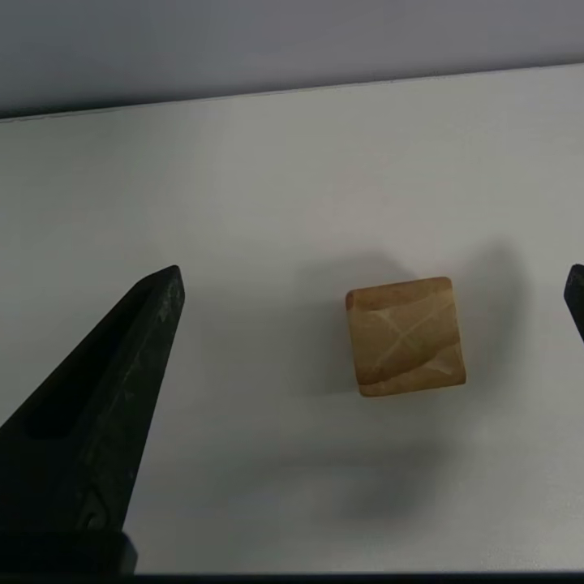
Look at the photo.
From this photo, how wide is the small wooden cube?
0.026 meters
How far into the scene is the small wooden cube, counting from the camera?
0.126 meters
